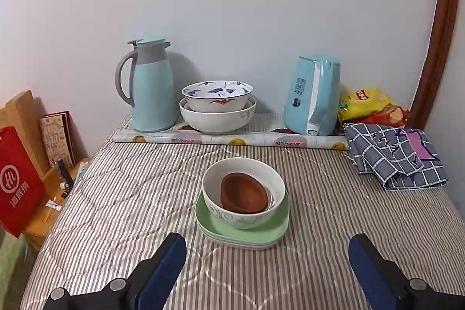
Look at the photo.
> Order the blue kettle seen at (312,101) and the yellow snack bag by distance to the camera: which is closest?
The blue kettle.
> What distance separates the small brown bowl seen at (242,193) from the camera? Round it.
35 centimeters.
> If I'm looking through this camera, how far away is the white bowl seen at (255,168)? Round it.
38 centimeters.
